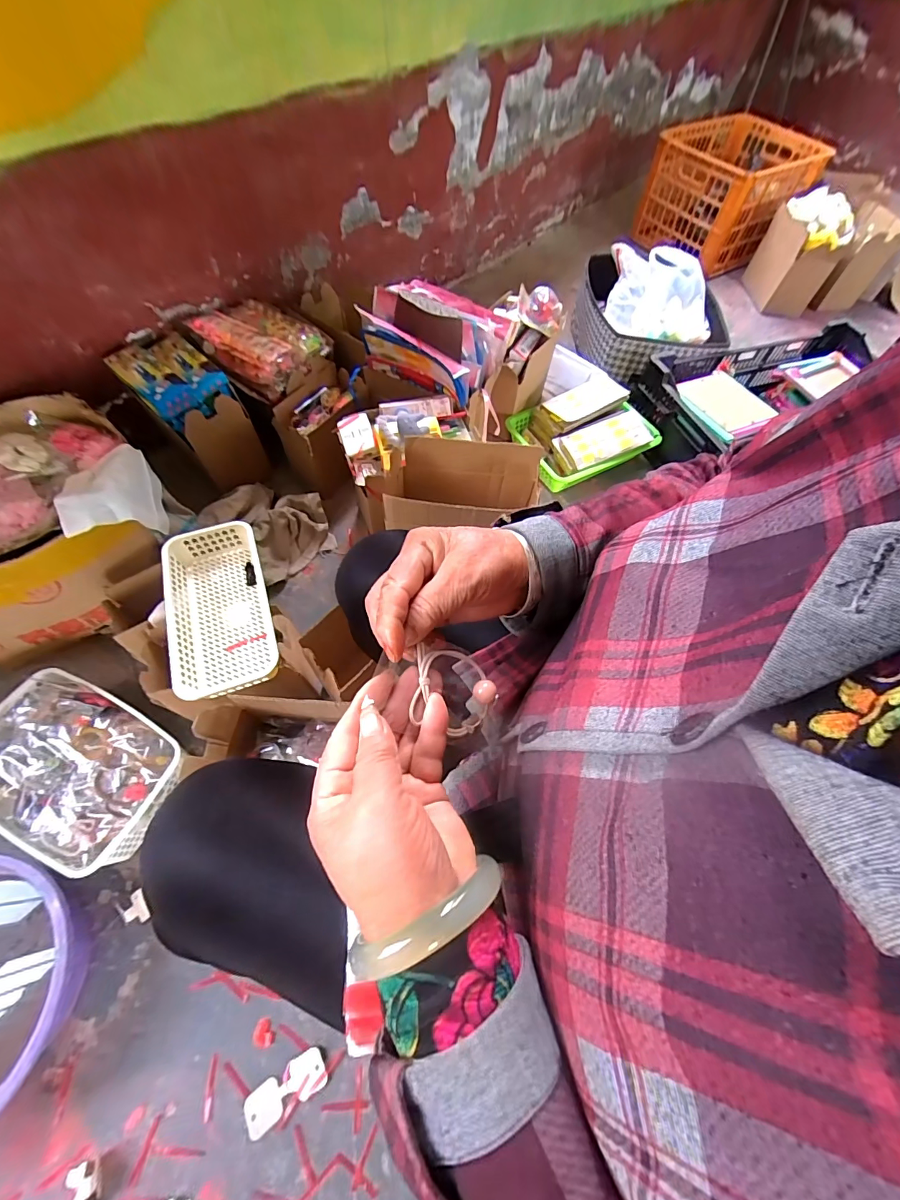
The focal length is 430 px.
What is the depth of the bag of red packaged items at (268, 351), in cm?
91.9
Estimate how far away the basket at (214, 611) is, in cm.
62.8
